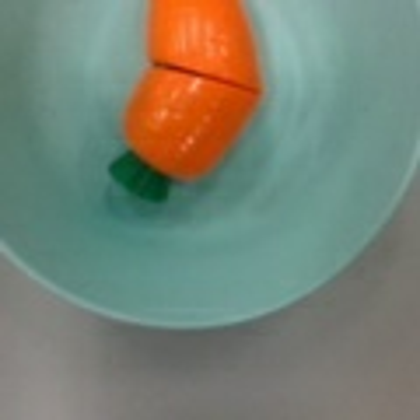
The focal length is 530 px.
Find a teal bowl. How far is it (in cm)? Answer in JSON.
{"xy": [330, 152], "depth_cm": 17.9}
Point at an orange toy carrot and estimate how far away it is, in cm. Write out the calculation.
Position in the image: (201, 85)
Opposite edges: (139, 87), (251, 113)
Span in pixels = √((251 − 139)² + (113 − 87)²) = 115 px
Actual span ≈ 3.4 cm
Depth = focal length × actual span ÷ span in pixels = 530 × 3.4 ÷ 115 = 15.7 cm
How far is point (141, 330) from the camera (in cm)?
20.8
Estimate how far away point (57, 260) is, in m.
0.157
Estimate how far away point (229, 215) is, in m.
0.191
